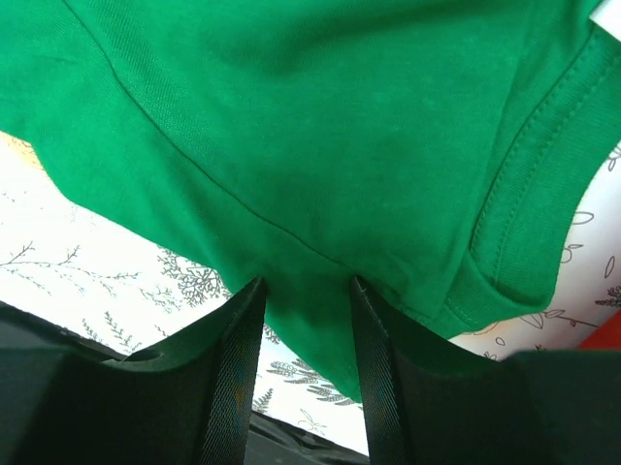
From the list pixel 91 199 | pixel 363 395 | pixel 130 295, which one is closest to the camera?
pixel 363 395

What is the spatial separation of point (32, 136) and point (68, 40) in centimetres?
4.4

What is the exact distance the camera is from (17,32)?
0.420 feet

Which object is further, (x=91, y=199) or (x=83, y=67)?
(x=91, y=199)

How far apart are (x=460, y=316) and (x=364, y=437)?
0.10 meters

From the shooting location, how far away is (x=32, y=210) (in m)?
0.17

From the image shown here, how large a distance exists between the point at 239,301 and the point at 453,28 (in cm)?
9.7

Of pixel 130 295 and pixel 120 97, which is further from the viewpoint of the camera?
pixel 130 295

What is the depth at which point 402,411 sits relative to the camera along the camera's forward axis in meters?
0.06

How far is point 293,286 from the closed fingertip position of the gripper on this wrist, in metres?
0.007

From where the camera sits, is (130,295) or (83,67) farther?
(130,295)

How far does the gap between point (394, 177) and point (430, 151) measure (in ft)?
0.05

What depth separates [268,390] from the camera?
197 mm

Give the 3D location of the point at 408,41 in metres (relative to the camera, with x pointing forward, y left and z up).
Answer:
(0.105, -0.027, 0.054)

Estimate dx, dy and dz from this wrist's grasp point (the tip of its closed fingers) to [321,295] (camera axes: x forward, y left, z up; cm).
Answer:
(0.4, -0.6, -0.5)

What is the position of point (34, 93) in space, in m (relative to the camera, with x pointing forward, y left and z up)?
(0.141, 0.103, 0.054)

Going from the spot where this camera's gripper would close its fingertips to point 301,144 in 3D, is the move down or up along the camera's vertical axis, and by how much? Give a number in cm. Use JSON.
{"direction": "up", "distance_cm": 5.0}

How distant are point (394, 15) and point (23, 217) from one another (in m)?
0.18

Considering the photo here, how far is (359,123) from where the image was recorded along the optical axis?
12.0cm

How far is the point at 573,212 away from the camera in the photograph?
0.12 metres

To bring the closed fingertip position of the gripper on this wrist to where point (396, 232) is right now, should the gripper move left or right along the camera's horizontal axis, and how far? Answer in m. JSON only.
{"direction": "right", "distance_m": 0.031}

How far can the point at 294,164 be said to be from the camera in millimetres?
131

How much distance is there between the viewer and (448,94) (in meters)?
0.11

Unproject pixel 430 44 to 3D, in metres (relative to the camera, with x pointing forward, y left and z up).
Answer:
(0.104, -0.033, 0.053)

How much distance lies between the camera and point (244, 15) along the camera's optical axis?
0.11m

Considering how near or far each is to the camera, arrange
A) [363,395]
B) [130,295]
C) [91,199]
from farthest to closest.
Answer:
[130,295]
[91,199]
[363,395]

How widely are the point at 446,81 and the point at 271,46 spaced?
0.172ft
